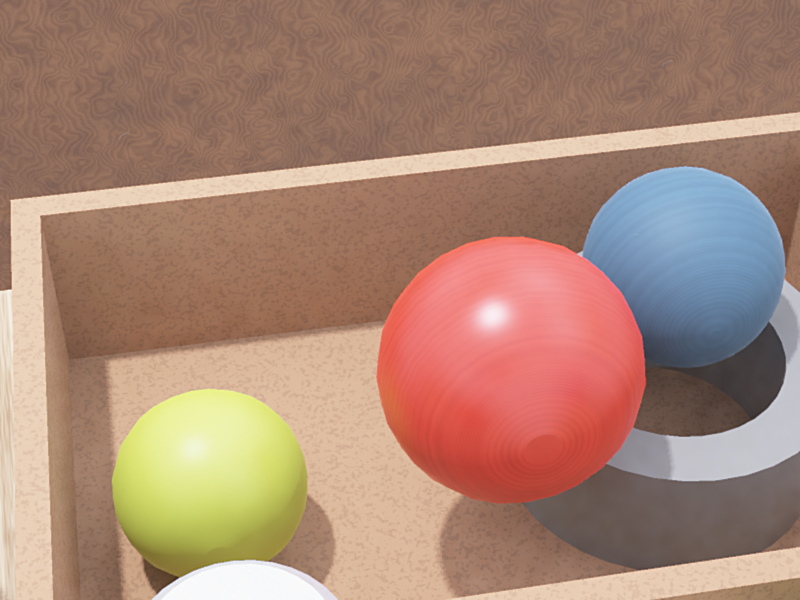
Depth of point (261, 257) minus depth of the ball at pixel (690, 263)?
83 millimeters
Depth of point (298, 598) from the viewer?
373 millimeters
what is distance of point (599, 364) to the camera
457 millimeters
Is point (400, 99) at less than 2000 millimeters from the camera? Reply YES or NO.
YES
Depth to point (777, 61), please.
1105 millimeters
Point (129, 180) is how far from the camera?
1052 millimeters
